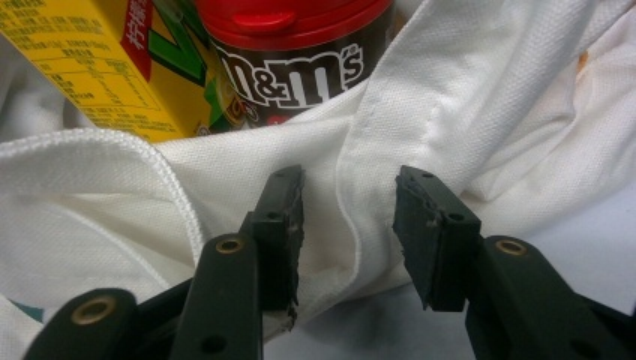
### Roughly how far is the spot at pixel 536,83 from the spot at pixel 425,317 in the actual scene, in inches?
Approximately 3.0 in.

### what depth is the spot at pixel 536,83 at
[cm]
Approximately 8.1 cm.

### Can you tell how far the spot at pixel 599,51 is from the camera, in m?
Approximately 0.114 m.

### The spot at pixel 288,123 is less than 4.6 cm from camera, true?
No.

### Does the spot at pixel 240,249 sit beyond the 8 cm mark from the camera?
No.

